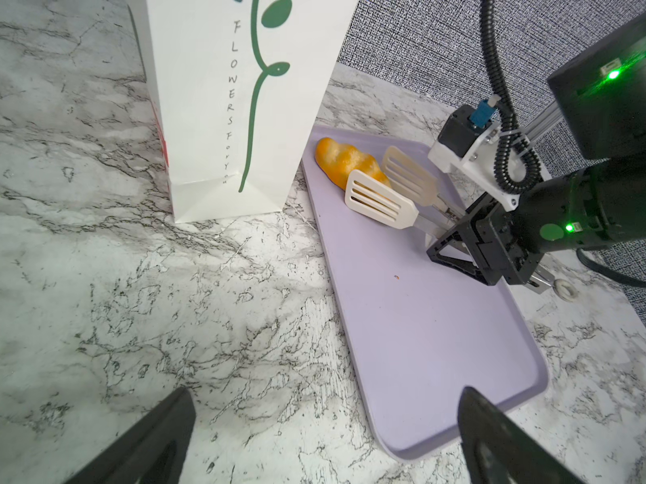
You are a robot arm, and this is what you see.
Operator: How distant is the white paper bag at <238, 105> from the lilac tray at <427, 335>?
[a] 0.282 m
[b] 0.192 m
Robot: [a] 0.282 m
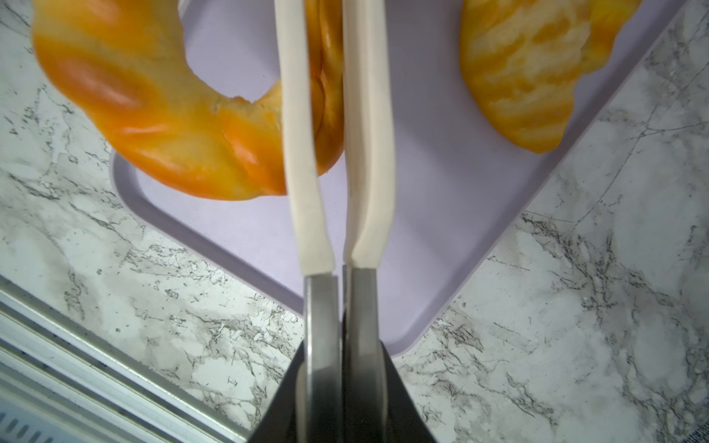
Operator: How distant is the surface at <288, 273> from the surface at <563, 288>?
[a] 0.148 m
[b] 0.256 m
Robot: [b] 0.256 m
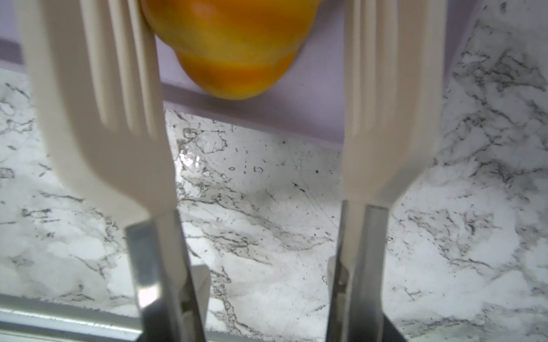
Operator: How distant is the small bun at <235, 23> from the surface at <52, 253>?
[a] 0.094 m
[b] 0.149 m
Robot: [b] 0.149 m
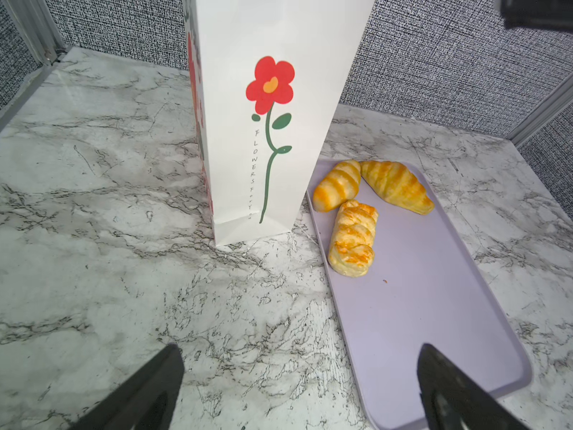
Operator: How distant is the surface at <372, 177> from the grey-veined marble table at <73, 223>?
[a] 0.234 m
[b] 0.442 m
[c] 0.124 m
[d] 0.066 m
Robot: [b] 0.442 m
